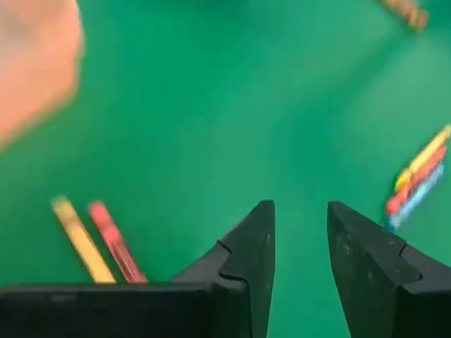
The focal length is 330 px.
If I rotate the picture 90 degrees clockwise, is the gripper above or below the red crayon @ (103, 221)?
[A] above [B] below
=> [B]
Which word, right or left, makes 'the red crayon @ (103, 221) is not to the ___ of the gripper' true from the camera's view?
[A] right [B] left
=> [A]
